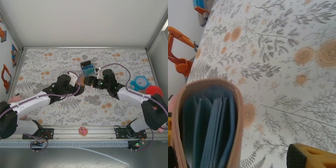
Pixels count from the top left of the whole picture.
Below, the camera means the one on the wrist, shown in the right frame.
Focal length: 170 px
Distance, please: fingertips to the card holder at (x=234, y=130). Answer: About 0.5 inches.
